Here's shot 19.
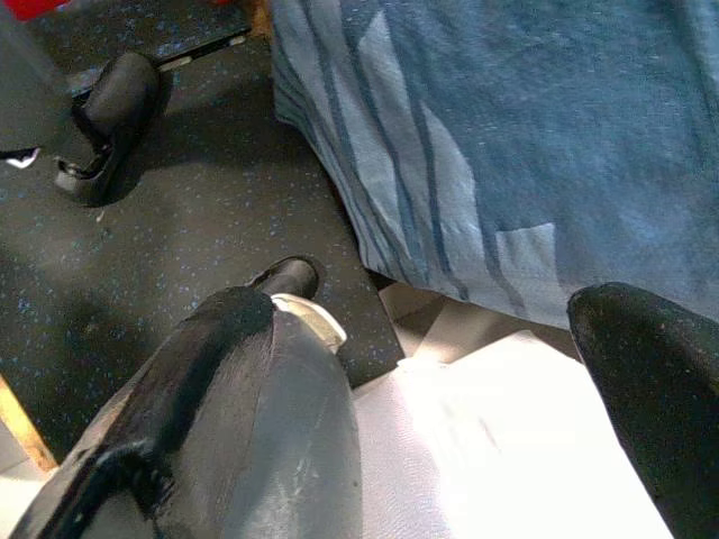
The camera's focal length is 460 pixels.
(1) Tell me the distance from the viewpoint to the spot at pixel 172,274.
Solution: 615 mm
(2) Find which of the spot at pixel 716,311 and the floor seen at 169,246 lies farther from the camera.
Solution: the floor seen at 169,246
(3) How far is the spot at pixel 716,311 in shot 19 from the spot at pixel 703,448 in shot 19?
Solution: 142 mm
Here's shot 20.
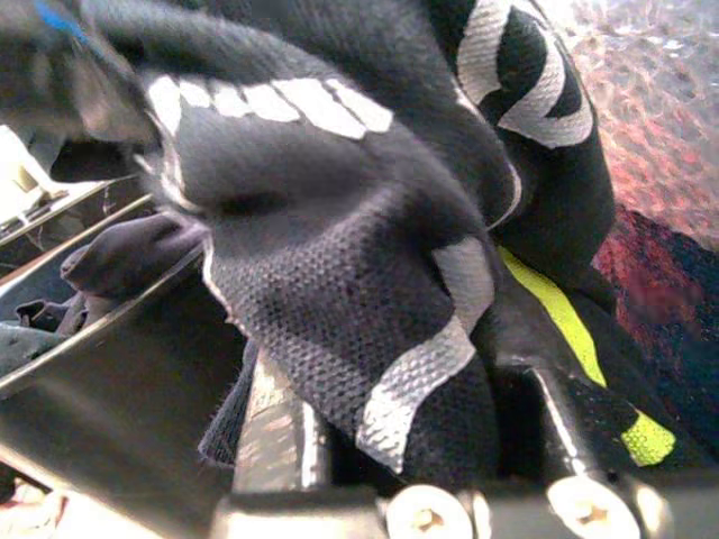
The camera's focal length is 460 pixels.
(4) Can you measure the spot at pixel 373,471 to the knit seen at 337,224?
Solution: 32 mm
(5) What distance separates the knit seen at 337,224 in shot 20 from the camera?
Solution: 54 mm
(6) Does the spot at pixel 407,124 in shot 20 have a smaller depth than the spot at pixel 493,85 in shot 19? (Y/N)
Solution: Y
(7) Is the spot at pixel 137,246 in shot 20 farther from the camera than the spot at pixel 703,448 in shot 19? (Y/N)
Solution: Y
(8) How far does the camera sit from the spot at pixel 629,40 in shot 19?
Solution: 144 mm
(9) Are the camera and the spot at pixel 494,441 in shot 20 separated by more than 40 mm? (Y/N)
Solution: Y
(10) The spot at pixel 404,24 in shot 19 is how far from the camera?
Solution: 222 mm
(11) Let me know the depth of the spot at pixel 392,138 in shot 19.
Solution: 303 mm
